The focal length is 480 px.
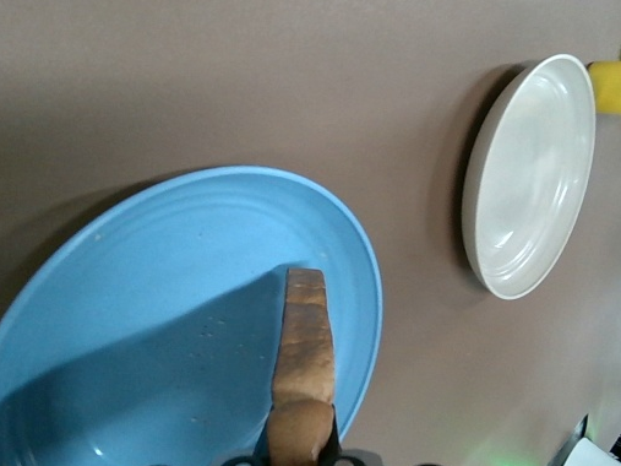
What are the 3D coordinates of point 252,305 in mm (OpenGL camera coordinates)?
(-29, -37, -243)

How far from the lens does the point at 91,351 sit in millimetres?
192

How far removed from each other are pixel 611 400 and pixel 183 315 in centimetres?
109.8

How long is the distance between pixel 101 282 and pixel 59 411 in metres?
0.053

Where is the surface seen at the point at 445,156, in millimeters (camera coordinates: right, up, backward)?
(97, 55, -339)

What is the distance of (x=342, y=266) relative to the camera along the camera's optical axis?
0.894 feet

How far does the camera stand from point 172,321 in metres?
0.215

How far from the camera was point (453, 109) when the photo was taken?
0.332m

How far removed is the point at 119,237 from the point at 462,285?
299 mm

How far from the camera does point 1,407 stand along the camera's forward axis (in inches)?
6.42

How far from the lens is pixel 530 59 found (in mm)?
385

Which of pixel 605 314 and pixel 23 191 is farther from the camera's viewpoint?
pixel 605 314

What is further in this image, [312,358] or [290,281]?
[290,281]

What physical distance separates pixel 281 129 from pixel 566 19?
1.062 ft

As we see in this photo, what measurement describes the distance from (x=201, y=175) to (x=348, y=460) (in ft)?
0.417

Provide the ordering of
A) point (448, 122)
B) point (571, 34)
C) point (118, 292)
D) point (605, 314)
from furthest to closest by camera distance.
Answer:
point (605, 314) > point (571, 34) > point (448, 122) > point (118, 292)

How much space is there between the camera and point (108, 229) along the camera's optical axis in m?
0.181

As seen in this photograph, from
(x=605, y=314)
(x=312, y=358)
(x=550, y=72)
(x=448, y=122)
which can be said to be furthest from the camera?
(x=605, y=314)

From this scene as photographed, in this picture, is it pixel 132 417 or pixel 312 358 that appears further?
pixel 132 417

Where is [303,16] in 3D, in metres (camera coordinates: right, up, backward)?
(-0.003, 0.105, -0.234)

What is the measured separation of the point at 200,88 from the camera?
0.208 metres

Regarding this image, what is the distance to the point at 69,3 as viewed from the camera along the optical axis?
6.69 inches

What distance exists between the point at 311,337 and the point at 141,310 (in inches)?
3.33
